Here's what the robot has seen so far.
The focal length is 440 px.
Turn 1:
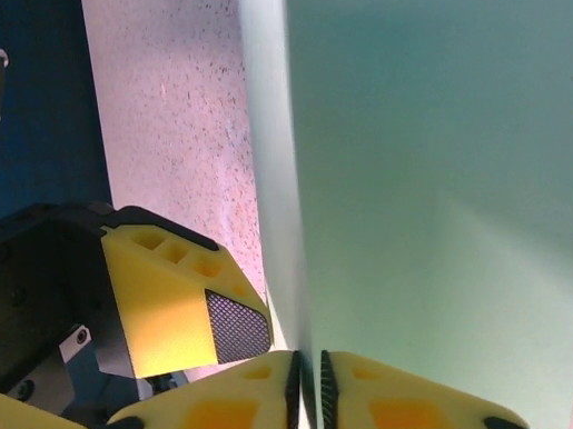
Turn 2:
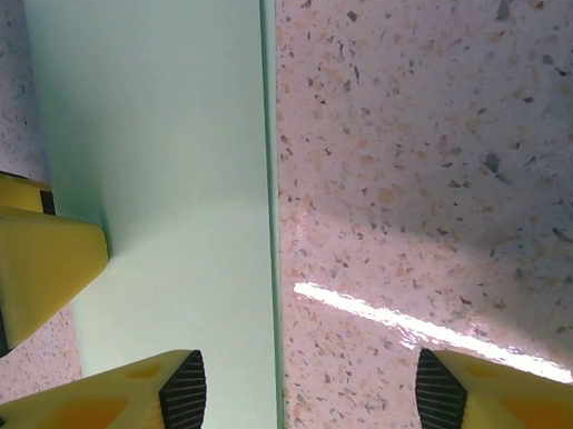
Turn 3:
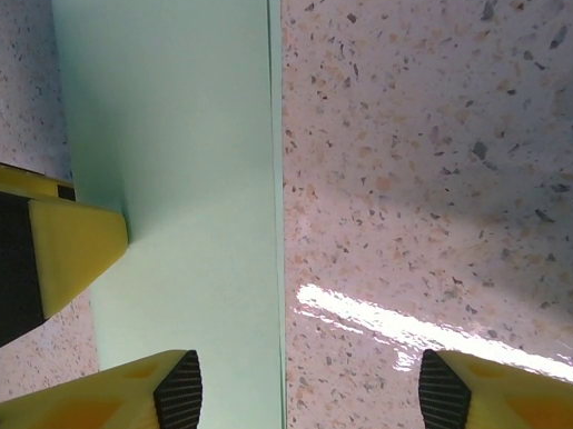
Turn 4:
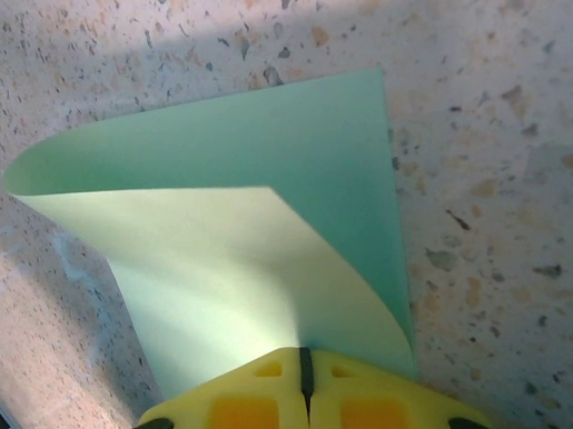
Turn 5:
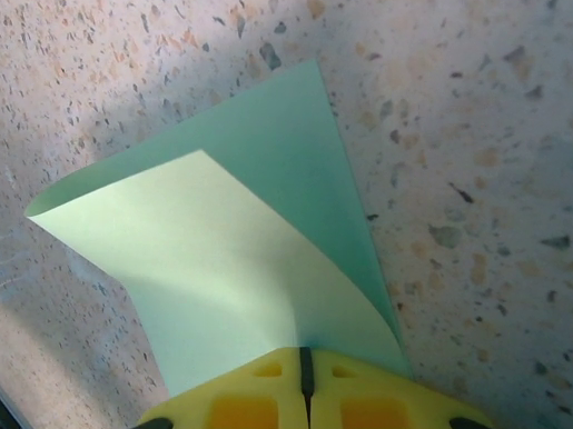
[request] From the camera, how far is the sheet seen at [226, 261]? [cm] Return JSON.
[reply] {"answer_cm": 9.7}
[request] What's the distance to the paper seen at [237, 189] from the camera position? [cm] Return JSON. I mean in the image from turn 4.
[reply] {"answer_cm": 8.9}
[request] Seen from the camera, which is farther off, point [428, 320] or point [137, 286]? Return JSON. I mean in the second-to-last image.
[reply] {"answer": "point [137, 286]"}
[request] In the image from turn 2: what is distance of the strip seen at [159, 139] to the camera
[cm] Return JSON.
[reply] {"answer_cm": 15.5}
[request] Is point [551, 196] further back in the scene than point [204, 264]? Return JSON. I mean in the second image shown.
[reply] {"answer": false}
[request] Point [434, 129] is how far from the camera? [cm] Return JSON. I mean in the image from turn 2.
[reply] {"answer_cm": 10.0}
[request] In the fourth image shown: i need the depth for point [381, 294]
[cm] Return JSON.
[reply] {"answer_cm": 7.5}
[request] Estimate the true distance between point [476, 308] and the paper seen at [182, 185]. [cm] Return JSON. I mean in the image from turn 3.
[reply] {"answer_cm": 11.3}
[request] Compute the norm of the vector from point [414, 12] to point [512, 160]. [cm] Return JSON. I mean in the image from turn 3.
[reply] {"answer_cm": 4.3}
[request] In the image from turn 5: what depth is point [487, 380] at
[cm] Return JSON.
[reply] {"answer_cm": 6.6}
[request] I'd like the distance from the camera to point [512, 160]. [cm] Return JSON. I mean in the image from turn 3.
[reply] {"answer_cm": 9.9}
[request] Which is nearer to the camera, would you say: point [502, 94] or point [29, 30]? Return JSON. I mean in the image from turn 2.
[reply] {"answer": "point [502, 94]"}
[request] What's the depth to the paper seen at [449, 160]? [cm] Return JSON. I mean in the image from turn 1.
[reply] {"answer_cm": 12.0}
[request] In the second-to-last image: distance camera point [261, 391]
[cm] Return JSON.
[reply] {"answer_cm": 7.1}
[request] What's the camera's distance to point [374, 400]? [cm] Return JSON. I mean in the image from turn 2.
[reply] {"answer_cm": 12.9}
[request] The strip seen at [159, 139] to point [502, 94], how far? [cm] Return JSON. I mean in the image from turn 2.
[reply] {"answer_cm": 11.2}
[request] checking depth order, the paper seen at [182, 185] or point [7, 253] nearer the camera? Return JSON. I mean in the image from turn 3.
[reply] {"answer": "point [7, 253]"}
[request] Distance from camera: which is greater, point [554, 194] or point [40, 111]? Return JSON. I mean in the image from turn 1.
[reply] {"answer": "point [40, 111]"}
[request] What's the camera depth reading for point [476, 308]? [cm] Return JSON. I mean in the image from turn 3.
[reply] {"answer_cm": 11.1}
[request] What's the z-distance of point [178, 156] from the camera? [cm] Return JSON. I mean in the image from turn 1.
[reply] {"answer_cm": 34.0}
